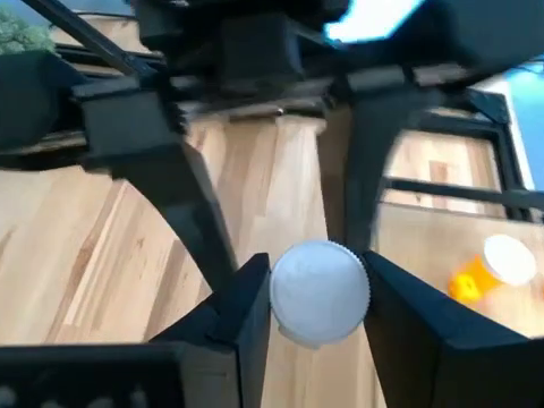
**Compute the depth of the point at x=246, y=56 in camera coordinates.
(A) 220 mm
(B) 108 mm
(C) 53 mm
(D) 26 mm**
(B)

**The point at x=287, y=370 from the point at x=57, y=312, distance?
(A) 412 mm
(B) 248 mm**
(B)

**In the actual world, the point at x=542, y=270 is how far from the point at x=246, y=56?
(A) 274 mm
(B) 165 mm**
(A)

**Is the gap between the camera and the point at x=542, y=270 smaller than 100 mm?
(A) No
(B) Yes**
(A)

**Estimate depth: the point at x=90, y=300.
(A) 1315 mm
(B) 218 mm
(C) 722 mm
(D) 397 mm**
(D)

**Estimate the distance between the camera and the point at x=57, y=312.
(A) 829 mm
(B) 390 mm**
(B)

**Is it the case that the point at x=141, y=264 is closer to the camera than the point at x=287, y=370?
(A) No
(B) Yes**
(A)

